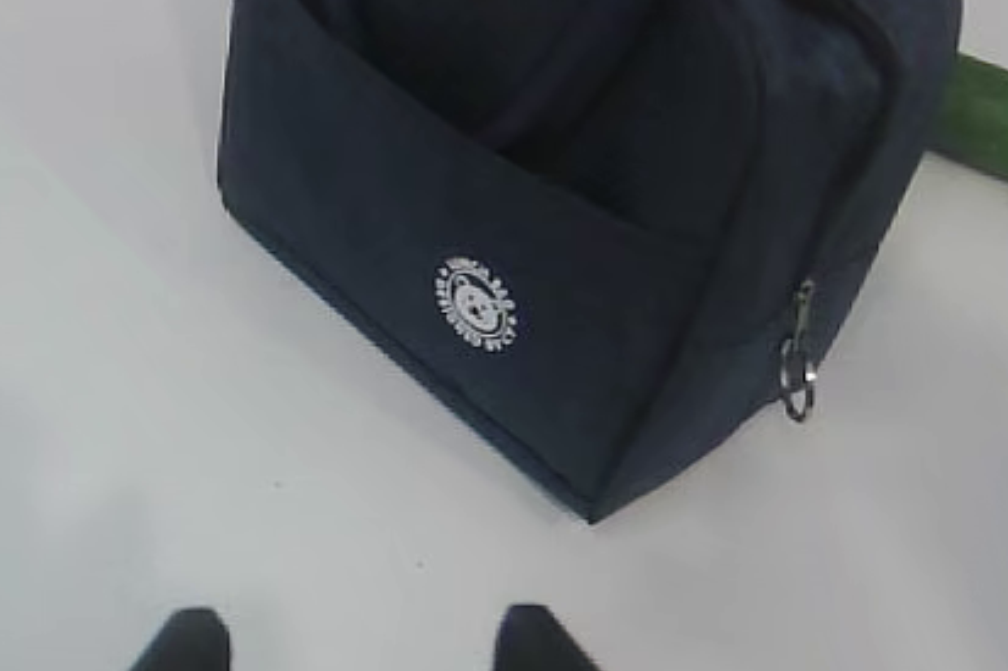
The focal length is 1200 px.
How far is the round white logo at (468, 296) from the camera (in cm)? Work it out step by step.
True span: about 3.4 cm
Edges: (439, 267), (512, 340)
Apparent span = sqrt((512 - 439)^2 + (340 - 267)^2) = 103 px
Distance = focal length * true span / apparent span = 1200 * 3.4 / 103 = 39.6 cm
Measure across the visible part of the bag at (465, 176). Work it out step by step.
True span: about 24.9 cm
Edges: (220, 176), (909, 176)
Apparent span = 909 - 220 = 689 px
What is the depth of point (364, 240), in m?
0.419
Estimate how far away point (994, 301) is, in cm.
48.7
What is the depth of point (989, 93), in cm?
52.4
